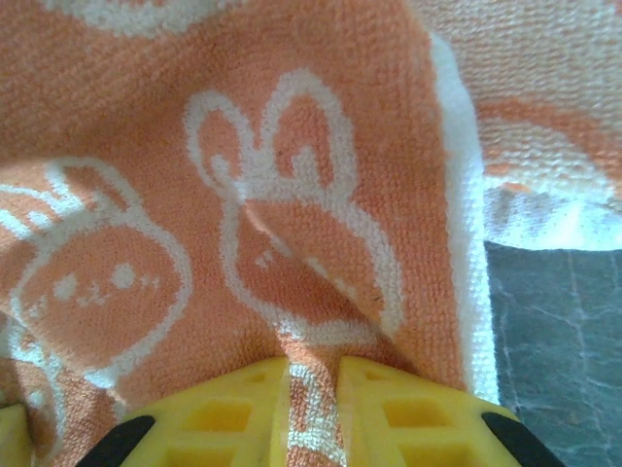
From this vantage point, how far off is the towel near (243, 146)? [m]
0.078 m
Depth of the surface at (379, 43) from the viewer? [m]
0.063 m
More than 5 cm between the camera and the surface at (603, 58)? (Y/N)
Y
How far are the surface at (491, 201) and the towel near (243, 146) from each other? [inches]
2.0 in
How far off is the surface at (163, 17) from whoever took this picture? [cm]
7.2 cm
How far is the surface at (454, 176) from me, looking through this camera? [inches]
2.6 in
